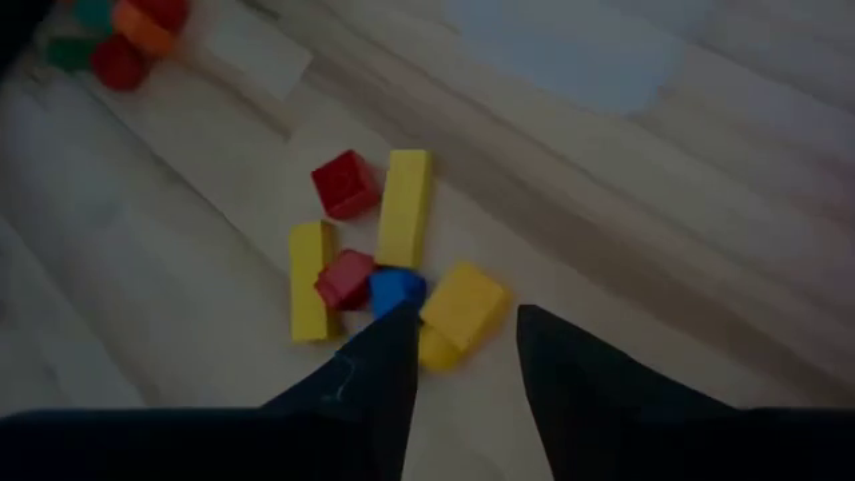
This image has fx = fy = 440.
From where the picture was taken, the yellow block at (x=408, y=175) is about 0.264 m away.
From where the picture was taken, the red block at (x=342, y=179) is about 0.267 m away.
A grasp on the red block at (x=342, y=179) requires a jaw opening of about 0.035 m.
